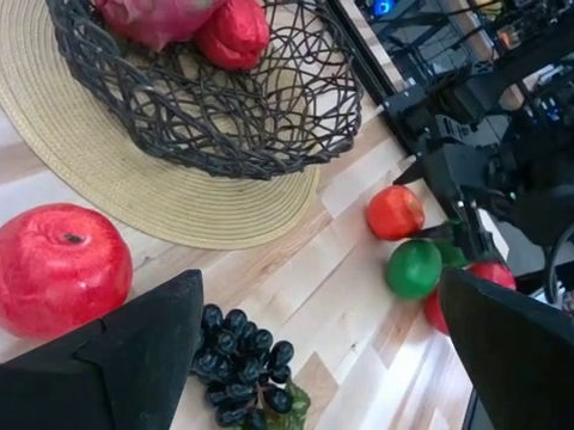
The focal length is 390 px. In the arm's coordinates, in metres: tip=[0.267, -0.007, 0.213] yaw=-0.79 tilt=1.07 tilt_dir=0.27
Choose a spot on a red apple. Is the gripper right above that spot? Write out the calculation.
Red apple: pixel (55, 264)
Spot straight below the gripper: (75, 375)
Error right in the image ~ -0.043 m
Error up in the image ~ 0.044 m
Image right, in the arm's axes = (cos(yaw), sin(yaw)) = (cos(-0.79), sin(-0.79)) = (0.704, -0.710)
Image up, in the arm's axes = (-sin(yaw), cos(yaw)) = (0.710, 0.704)
Move = error right * image right + error up * image up = -0.043 * (0.704, -0.710) + 0.044 * (0.710, 0.704) = (0.001, 0.062) m
Goal = tip + move = (0.267, -0.007) + (0.001, 0.062) = (0.268, 0.055) m
Length of the move = sqrt(0.001**2 + 0.062**2) = 0.062 m
Lined up (within 0.02 m)? 0.062 >= 0.02, so no
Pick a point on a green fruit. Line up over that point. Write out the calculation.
Green fruit: pixel (414, 272)
Spot straight below the gripper: (75, 375)
Error right in the image ~ 0.347 m
Error up in the image ~ 0.147 m
Image right, in the arm's axes = (cos(yaw), sin(yaw)) = (cos(-0.79), sin(-0.79)) = (0.704, -0.710)
Image up, in the arm's axes = (-sin(yaw), cos(yaw)) = (0.710, 0.704)
Move = error right * image right + error up * image up = 0.347 * (0.704, -0.710) + 0.147 * (0.710, 0.704) = (0.349, -0.143) m
Goal = tip + move = (0.267, -0.007) + (0.349, -0.143) = (0.616, -0.150) m
Length of the move = sqrt(0.349**2 + (-0.143)**2) = 0.377 m
Lined up before the move (within 0.02 m)? 0.377 >= 0.02, so no
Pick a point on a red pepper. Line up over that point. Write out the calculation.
Red pepper: pixel (232, 36)
Spot straight below the gripper: (75, 375)
Error right in the image ~ 0.049 m
Error up in the image ~ 0.325 m
Image right, in the arm's axes = (cos(yaw), sin(yaw)) = (cos(-0.79), sin(-0.79)) = (0.704, -0.710)
Image up, in the arm's axes = (-sin(yaw), cos(yaw)) = (0.710, 0.704)
Move = error right * image right + error up * image up = 0.049 * (0.704, -0.710) + 0.325 * (0.710, 0.704) = (0.265, 0.194) m
Goal = tip + move = (0.267, -0.007) + (0.265, 0.194) = (0.532, 0.187) m
Length of the move = sqrt(0.265**2 + 0.194**2) = 0.328 m
Lined up before the move (within 0.02 m)? 0.328 >= 0.02, so no
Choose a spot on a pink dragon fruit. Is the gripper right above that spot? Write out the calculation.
Pink dragon fruit: pixel (158, 23)
Spot straight below the gripper: (75, 375)
Error right in the image ~ -0.024 m (as if seen from straight overhead; perspective puts the point's pixel right of the landing spot)
Error up in the image ~ 0.276 m
Image right, in the arm's axes = (cos(yaw), sin(yaw)) = (cos(-0.79), sin(-0.79)) = (0.704, -0.710)
Image up, in the arm's axes = (-sin(yaw), cos(yaw)) = (0.710, 0.704)
Move = error right * image right + error up * image up = -0.024 * (0.704, -0.710) + 0.276 * (0.710, 0.704) = (0.179, 0.211) m
Goal = tip + move = (0.267, -0.007) + (0.179, 0.211) = (0.446, 0.204) m
Length of the move = sqrt(0.179**2 + 0.211**2) = 0.277 m
Lined up (within 0.02 m)? 0.277 >= 0.02, so no
